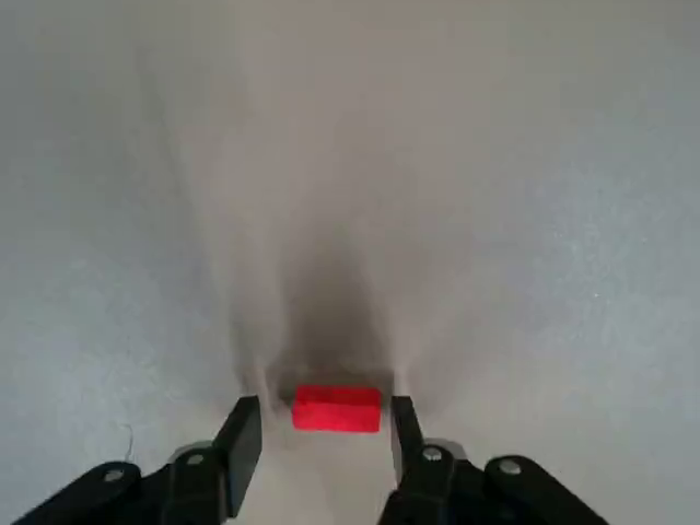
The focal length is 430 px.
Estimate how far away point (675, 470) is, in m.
0.16
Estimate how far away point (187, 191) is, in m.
0.15
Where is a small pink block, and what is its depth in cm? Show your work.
Pixel: (339, 409)
Edge pixels: (292, 407), (379, 410)
Span in the image = √((379 − 292)² + (410 − 407)²) = 87 px
Real span ≈ 3.1 cm
Distance from the camera = focal length × real span / span in the image = 430 × 3.1 / 87 = 15.3 cm
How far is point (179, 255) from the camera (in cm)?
15.2
